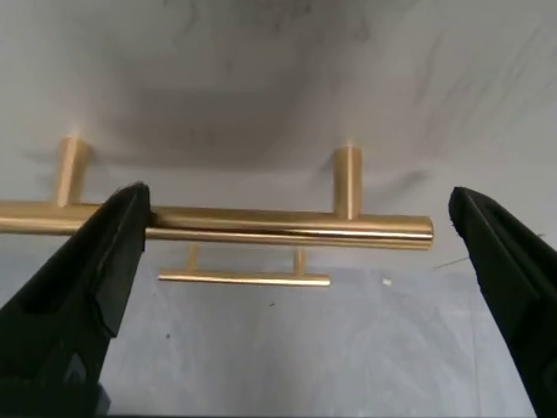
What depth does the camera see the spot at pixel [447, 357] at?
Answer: 18.1 in
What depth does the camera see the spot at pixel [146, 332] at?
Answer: 18.2 in
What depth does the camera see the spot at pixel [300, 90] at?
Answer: 5.7 in
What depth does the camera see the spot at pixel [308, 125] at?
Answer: 6.3 in
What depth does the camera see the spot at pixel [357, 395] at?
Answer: 17.5 in
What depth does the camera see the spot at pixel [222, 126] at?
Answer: 6.4 in
